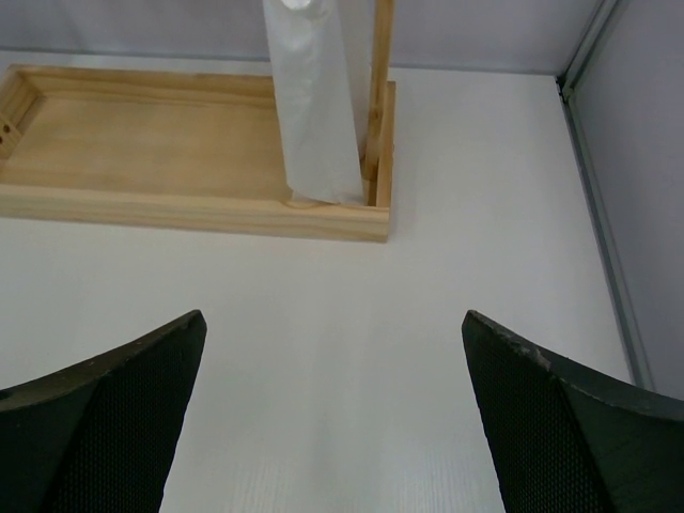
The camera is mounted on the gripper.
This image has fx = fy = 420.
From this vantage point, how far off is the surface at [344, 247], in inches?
20.1 inches
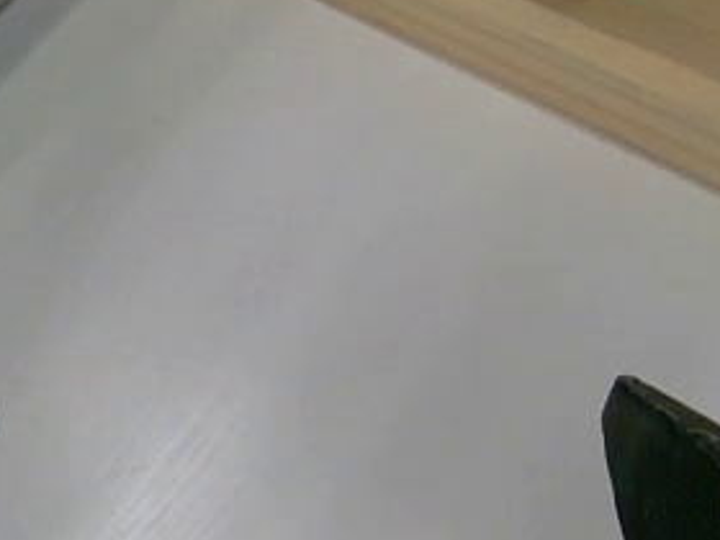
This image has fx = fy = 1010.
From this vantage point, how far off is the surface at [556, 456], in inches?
15.1 inches
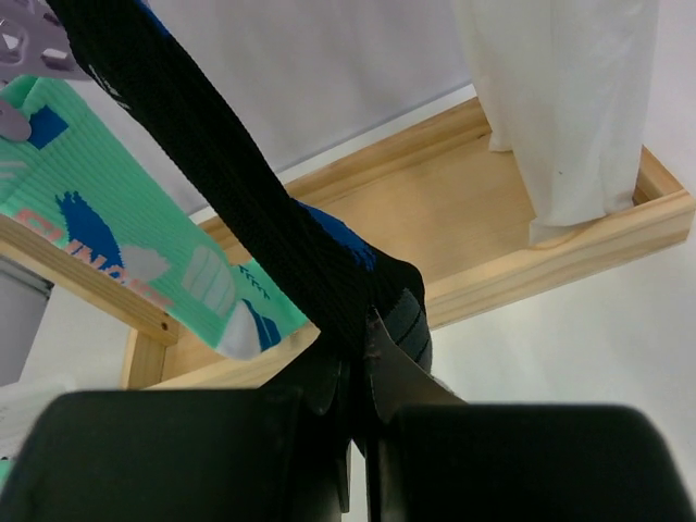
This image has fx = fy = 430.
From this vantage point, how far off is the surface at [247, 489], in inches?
1.2 inches
